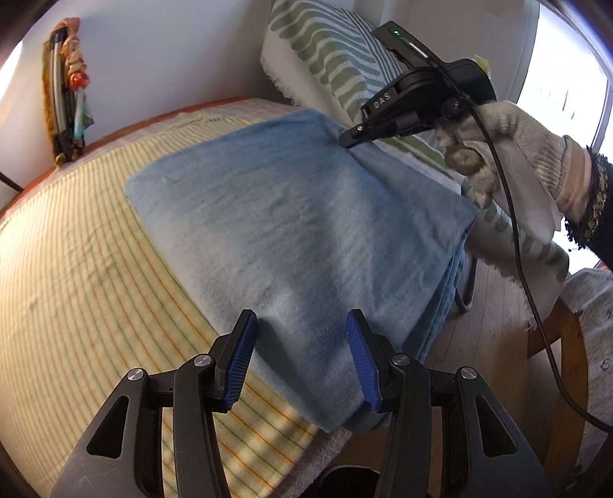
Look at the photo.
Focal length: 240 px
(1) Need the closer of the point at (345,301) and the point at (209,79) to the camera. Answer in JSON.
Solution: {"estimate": "point at (345,301)"}
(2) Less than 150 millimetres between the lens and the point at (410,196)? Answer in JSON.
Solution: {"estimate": false}
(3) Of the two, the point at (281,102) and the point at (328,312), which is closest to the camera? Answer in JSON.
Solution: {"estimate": "point at (328,312)"}
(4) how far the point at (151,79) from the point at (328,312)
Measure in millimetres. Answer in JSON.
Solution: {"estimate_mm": 606}
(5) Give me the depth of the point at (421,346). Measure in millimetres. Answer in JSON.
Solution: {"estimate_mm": 130}
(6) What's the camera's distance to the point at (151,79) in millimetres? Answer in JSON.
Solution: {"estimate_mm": 345}
